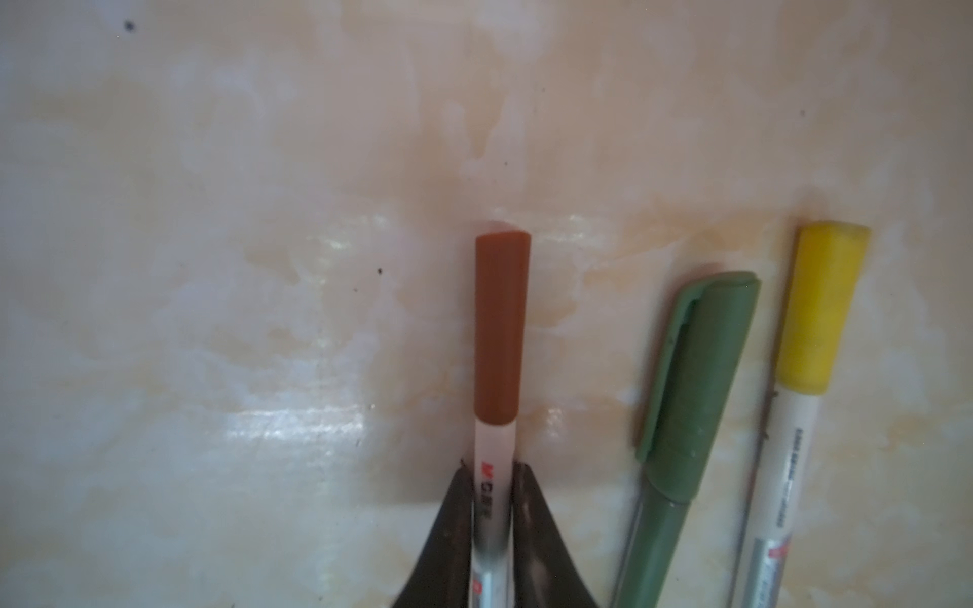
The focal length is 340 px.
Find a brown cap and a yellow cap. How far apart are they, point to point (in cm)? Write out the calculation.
Brown cap: pixel (501, 347), depth ≈ 7.7 cm
Yellow cap: pixel (832, 243), depth ≈ 8.1 cm
Gap in the image plane ≈ 8.3 cm
Depth gap = 8.1 − 7.7 = 0.4 cm
Straight-line distance = √(gap in the image plane² + depth gap²) = √(8.3² + 0.4²) = 8.3 cm
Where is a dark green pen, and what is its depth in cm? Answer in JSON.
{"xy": [707, 328], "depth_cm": 8.3}
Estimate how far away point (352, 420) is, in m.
0.090
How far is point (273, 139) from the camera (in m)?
0.073
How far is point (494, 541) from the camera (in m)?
0.087
